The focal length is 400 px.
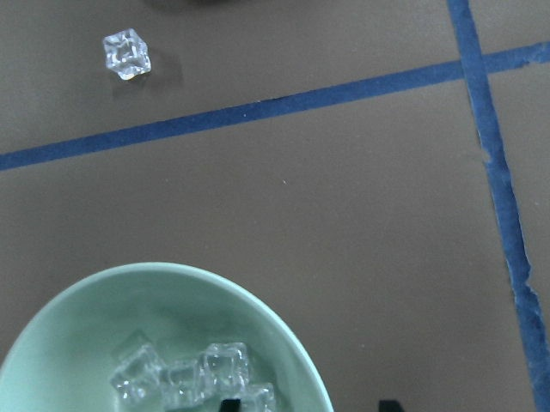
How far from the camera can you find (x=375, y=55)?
0.654 feet

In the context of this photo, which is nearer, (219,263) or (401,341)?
(401,341)

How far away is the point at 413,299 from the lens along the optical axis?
0.18 meters

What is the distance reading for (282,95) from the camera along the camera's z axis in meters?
0.21

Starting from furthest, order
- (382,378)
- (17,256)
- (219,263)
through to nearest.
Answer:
(17,256) → (219,263) → (382,378)

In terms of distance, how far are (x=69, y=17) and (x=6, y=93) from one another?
0.197 ft

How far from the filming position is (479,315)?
175mm

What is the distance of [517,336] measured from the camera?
0.562 feet

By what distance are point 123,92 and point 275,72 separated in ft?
0.29

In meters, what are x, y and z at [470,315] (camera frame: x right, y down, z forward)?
(0.086, 0.049, 0.176)

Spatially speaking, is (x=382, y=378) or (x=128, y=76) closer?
(x=382, y=378)

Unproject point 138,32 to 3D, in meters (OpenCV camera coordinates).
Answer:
(-0.079, -0.099, 0.228)

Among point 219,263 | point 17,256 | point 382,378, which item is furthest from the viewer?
point 17,256

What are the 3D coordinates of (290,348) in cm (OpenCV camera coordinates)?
(0.6, 5.5, 15.2)

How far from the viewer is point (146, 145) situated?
21.7cm

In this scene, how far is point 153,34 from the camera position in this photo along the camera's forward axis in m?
0.23

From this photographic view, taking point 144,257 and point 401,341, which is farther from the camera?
point 144,257

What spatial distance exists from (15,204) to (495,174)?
255mm

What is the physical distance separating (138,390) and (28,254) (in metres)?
0.10

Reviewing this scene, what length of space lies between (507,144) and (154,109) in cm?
17.9

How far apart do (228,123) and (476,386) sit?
17.0 centimetres

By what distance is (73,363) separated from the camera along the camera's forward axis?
0.17m

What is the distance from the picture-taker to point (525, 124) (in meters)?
0.18
